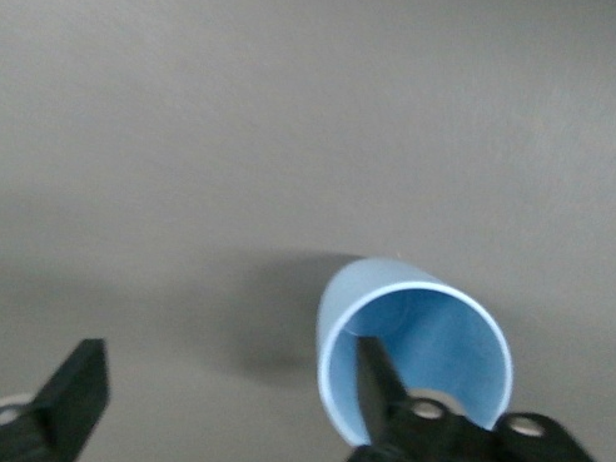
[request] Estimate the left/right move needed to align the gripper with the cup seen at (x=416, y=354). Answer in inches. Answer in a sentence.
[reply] The horizontal offset in the image from the tool tip to the cup seen at (x=416, y=354) is 3.7 inches to the right.
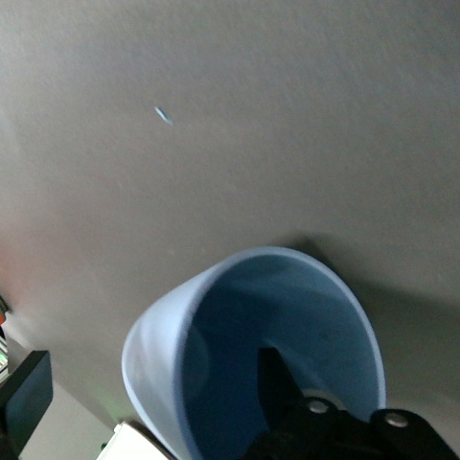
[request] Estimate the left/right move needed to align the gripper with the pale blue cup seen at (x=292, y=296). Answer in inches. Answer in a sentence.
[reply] The horizontal offset in the image from the tool tip to the pale blue cup seen at (x=292, y=296) is 2.1 inches to the right.
